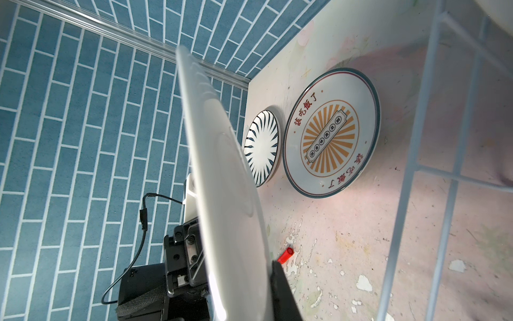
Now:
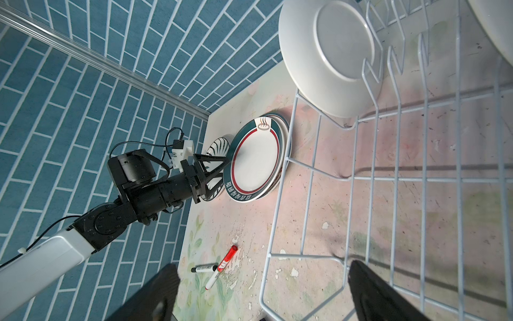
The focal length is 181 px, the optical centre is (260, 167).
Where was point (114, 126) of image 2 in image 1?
[154, 108]
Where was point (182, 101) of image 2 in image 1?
[218, 69]
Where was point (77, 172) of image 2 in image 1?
[129, 161]
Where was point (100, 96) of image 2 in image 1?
[136, 77]
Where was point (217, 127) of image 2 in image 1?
[259, 97]
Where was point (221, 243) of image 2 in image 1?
[272, 238]
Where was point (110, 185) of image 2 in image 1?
[159, 171]
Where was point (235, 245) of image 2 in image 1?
[290, 247]
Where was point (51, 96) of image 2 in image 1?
[93, 85]
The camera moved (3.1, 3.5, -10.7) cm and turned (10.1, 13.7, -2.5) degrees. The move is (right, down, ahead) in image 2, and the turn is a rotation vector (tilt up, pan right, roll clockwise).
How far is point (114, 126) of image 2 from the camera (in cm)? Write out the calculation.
Same point in image 1: (154, 108)
Lens distortion: small
With the camera's turn undone = (154, 108) rotated by (-10.1, -13.7, 2.5) degrees = (95, 128)
Parallax in x = 95 − 114 = -19 px
Pixels from centre = 95 − 260 = -165 px
Depth = (focal length × move right − pixels from centre × move ahead) / parallax = (181 × 3.1 − (-165) × (-10.7)) / (-19) = (561.1 − 1765.5) / (-19) = -1204.4 / (-19) = 63.4 cm
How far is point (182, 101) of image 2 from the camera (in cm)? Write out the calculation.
Same point in image 1: (218, 69)
Lens distortion: small
With the camera's turn undone = (218, 69) rotated by (-10.1, -13.7, 2.5) degrees = (178, 98)
Parallax in x = 178 − 182 = -4 px, too small to triangulate
Depth by eye ≈ 78.0 cm
